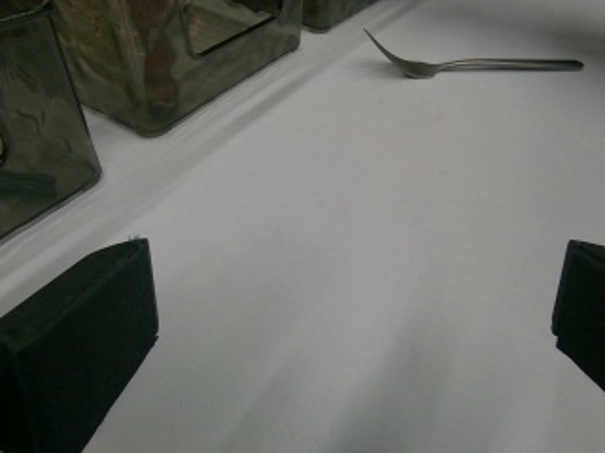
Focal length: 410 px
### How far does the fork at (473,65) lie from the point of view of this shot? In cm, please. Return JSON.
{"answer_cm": 30.2}

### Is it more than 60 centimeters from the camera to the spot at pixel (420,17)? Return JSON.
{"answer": false}

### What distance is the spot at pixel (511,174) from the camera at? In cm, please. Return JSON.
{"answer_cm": 21.9}

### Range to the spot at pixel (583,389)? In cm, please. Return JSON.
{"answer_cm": 14.0}

